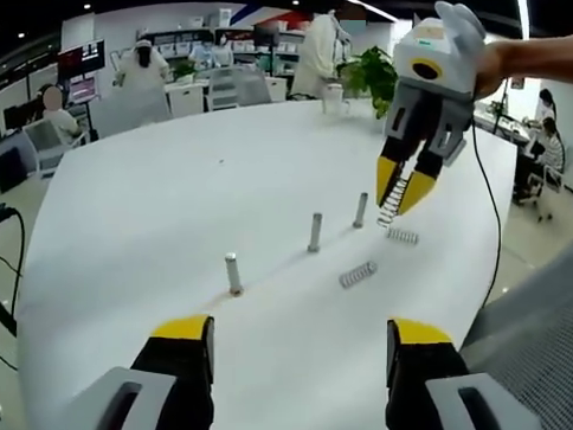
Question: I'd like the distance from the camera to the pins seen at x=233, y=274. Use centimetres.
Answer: about 25.5 centimetres

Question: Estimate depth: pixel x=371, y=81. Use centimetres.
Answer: about 75.8 centimetres

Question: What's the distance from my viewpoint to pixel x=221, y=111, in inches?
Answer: about 42.3 inches

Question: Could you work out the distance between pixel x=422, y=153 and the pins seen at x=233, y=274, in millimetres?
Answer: about 223 millimetres

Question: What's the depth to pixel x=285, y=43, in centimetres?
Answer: about 463.3 centimetres

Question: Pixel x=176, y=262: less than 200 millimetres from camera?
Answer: no

